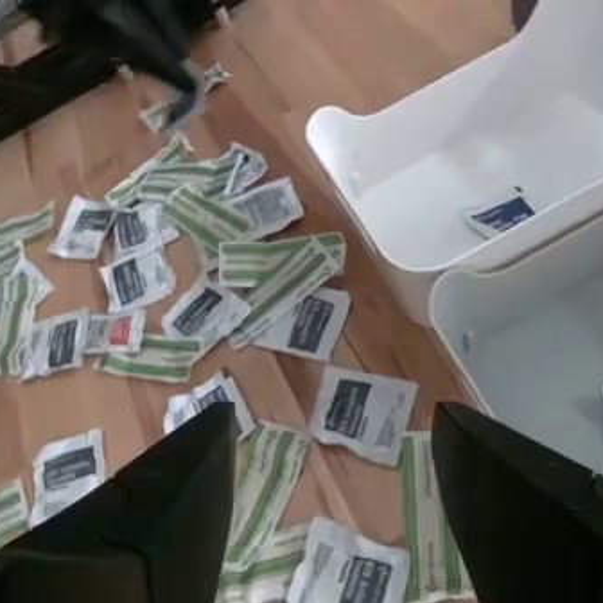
To sit in the horizontal centre of the image, should the green-and-white strip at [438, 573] move right or left?
left
Which direction should the gripper move sideways to give the white sachet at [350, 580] a wide berth?
left
Should the gripper go up or down in the frame to retreat from the white sachet?
up
Would the fingertips stop short of being level with the white sachet if the gripper moved 8.3 cm the way it points? True or false?
true
